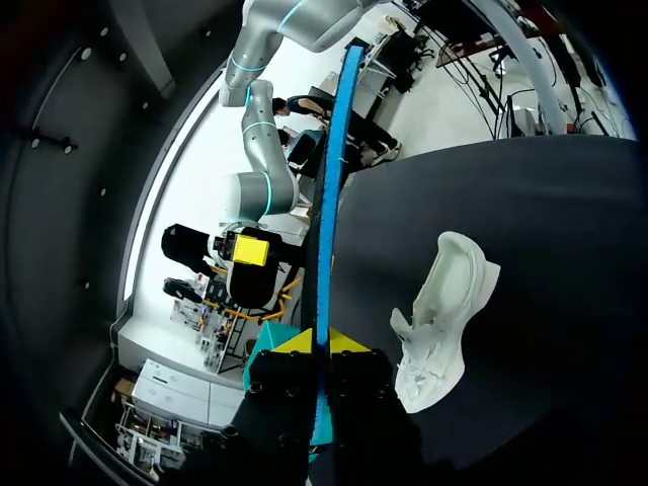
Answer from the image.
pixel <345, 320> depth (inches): 22.3
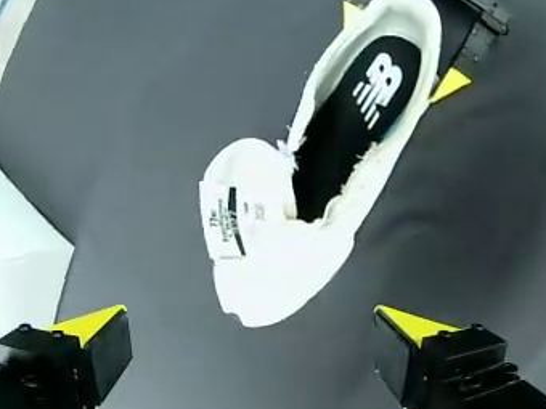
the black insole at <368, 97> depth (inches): 9.9
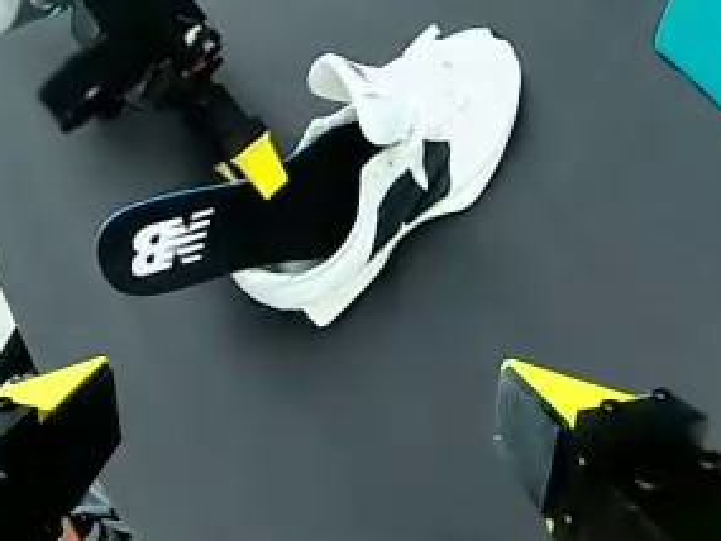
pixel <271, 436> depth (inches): 17.3
